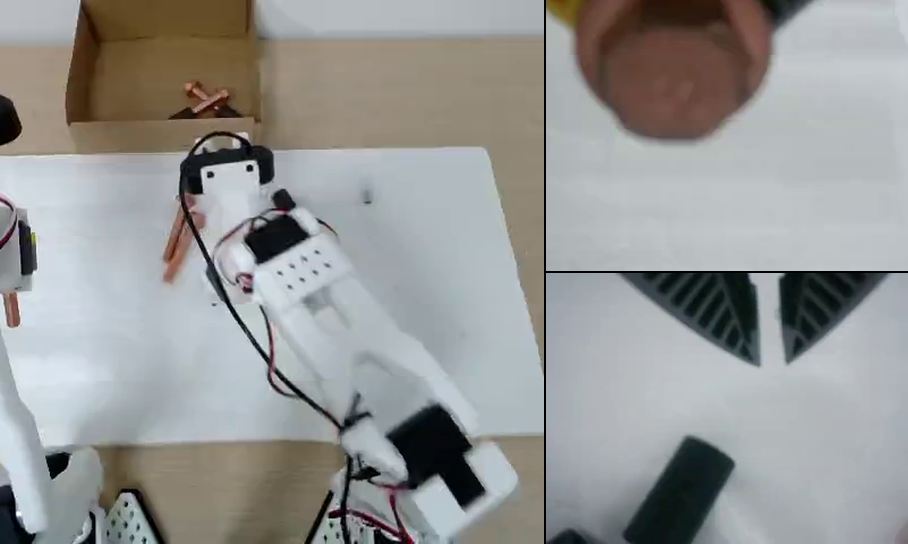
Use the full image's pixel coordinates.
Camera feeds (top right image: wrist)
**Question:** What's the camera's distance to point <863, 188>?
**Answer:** 10.8 inches

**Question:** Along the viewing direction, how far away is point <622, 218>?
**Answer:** 10.9 inches

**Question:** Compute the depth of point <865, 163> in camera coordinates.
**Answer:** 10.7 inches

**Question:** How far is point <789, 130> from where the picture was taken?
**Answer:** 10.7 inches

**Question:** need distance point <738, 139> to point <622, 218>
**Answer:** 3.4 inches

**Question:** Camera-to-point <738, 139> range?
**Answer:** 10.7 inches

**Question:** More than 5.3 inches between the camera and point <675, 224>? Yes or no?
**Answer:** yes

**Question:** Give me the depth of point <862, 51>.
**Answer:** 10.5 inches

